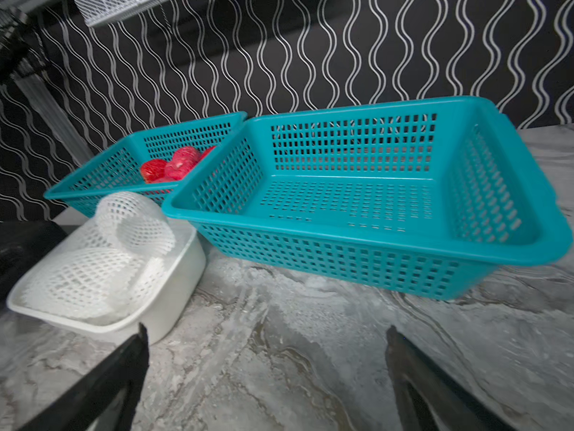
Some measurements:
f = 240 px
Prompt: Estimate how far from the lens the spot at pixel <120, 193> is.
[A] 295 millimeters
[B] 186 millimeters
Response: A

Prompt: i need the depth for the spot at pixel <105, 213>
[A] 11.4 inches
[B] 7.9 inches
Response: A

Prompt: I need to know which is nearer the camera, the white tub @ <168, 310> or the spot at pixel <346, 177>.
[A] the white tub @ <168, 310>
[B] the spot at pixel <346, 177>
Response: A

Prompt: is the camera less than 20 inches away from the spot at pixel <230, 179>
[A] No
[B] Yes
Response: B

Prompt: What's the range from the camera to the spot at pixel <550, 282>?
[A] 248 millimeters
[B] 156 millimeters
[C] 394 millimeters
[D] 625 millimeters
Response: A

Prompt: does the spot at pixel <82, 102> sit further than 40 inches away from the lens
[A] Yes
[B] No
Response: B

